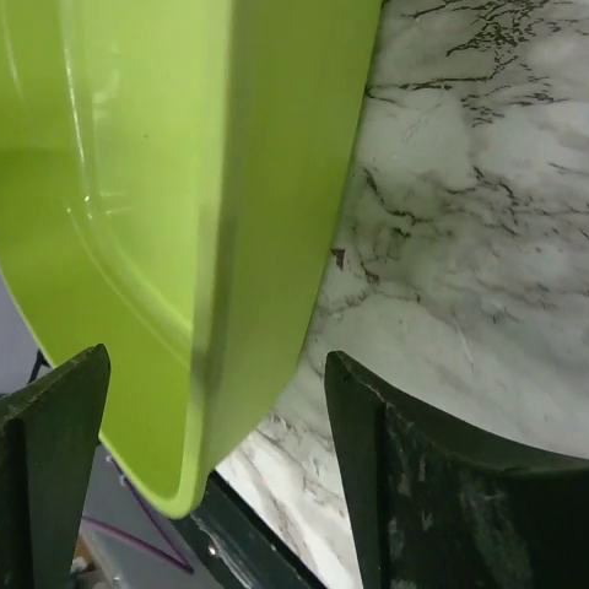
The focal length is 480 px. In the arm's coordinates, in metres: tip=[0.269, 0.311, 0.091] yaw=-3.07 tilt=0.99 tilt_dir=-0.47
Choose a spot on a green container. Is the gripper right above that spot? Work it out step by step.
Green container: pixel (160, 146)
Spot straight below the gripper: (220, 358)
Gap right in the picture ≈ -0.149 m
Gap up in the picture ≈ 0.046 m
Picture right, in the arm's axes = (cos(yaw), sin(yaw)) = (cos(-3.07), sin(-3.07)) = (-0.997, -0.072)
Picture up, in the arm's axes = (-sin(yaw), cos(yaw)) = (0.072, -0.997)
Move = gap right × picture right + gap up × picture up = -0.149 × (-0.997, -0.072) + 0.046 × (0.072, -0.997) = (0.152, -0.035) m
New position = tip + move = (0.269, 0.311) + (0.152, -0.035) = (0.421, 0.276) m
Distance to move = √(0.152² + (-0.035)²) = 0.156 m
Lined up (within 0.02 m)? 0.156 ≥ 0.02, so no
